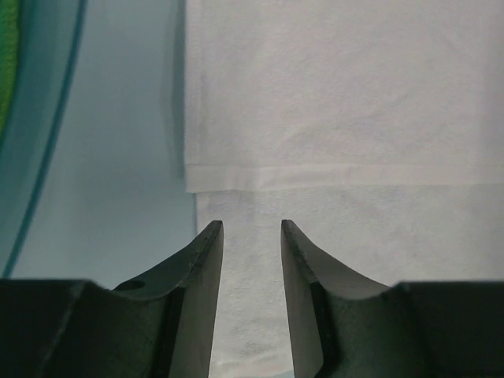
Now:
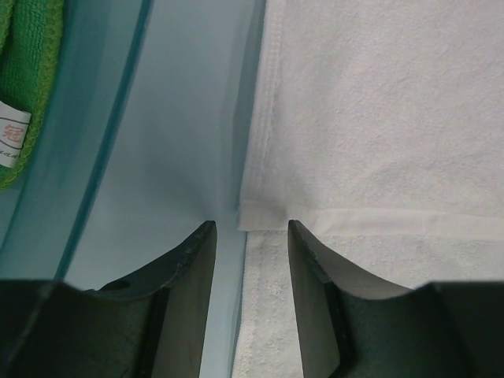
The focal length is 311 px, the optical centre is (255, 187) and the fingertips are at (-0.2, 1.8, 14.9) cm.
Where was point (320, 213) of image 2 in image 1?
[254, 172]
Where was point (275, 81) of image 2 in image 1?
[200, 67]
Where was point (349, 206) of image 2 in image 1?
[277, 164]
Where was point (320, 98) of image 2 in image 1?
[238, 78]
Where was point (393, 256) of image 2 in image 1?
[322, 205]
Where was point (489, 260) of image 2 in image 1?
[401, 202]
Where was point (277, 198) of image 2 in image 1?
[215, 162]
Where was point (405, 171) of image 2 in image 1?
[318, 132]
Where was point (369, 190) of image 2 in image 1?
[292, 150]
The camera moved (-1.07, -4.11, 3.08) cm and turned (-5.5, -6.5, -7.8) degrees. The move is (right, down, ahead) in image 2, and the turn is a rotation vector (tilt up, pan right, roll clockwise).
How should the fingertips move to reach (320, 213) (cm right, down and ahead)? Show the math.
In image 1: (254, 172)
Lens distortion: small
Without the rotation = (254, 172) rotated by (5.5, 6.5, 7.8) degrees = (294, 144)
Shift in y = 144 - 213 = -69 px
Pixels from centre = 144 - 187 = -43 px
Depth = (focal length * move down - pixels from centre * move ahead) / shift = (311 * (-4.11) - (-43) * 3.08) / (-69) = (-1278.21 - (-132.44)) / (-69) = -1145.77 / (-69) = 16.6 cm
Right of the camera = (x - centre x) * depth / focal length = (320 - 255) * 16.6 / 311 = 3.5 cm
Down from the camera = (y - centre y) * depth / focal length = (213 - 187) * 16.6 / 311 = 1.4 cm
From the fingertips = (right, down, depth) - fingertips = (3.5, 1.4, 16.6) - (-0.2, 1.8, 14.9) = (3.7, -0.4, 1.7) cm
Would the fingertips close on that exact spot? maybe
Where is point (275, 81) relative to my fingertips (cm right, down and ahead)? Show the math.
In image 1: (200, 67)
Lens distortion: small
Without the rotation = (200, 67) rotated by (5.5, 6.5, 7.8) degrees = (253, 29)
Shift in y = 29 - 81 = -52 px
Pixels from centre = 29 - 187 = -158 px
Depth = (focal length * move down - pixels from centre * move ahead) / shift = (311 * (-4.11) - (-158) * 3.08) / (-52) = (-1278.21 - (-486.64)) / (-52) = -791.57 / (-52) = 15.2 cm
Right of the camera = (x - centre x) * depth / focal length = (275 - 255) * 15.2 / 311 = 1.0 cm
Down from the camera = (y - centre y) * depth / focal length = (81 - 187) * 15.2 / 311 = -5.2 cm
From the fingertips = (right, down, depth) - fingertips = (1.0, -5.2, 15.2) - (-0.2, 1.8, 14.9) = (1.2, -7.0, 0.3) cm
Would the fingertips close on that exact spot? no
